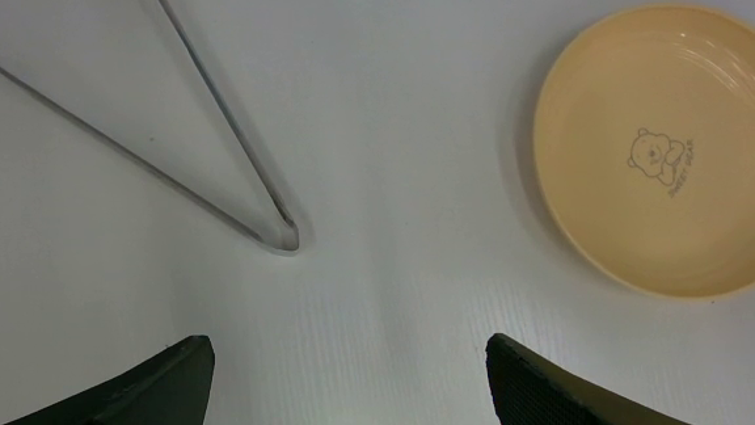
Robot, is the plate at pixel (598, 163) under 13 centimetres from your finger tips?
no
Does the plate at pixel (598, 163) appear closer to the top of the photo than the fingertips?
yes
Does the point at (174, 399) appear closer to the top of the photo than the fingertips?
no
